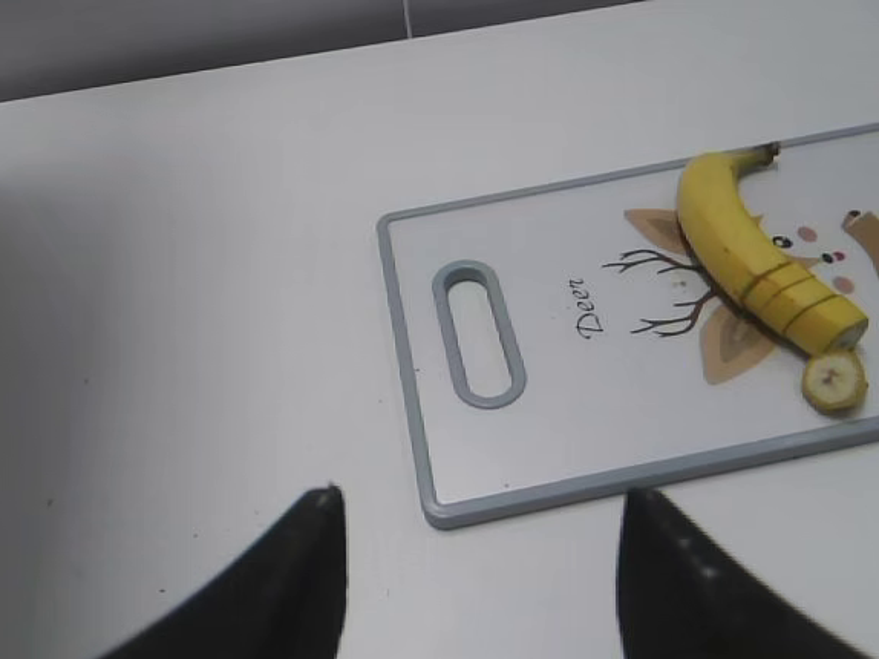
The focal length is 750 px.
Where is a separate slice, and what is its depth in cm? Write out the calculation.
Pixel: (838, 382)
Opposite edges: (834, 351), (834, 414)
Apparent size = 414 - 351 = 63 px
Physical size ≈ 3.1 cm
Distance = focal length × physical size / apparent size = 750 × 3.1 / 63 = 36.9 cm
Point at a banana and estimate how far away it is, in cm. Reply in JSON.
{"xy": [741, 247], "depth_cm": 40.8}
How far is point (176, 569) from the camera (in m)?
0.351
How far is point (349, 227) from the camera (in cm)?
49.1
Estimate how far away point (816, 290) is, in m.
0.385
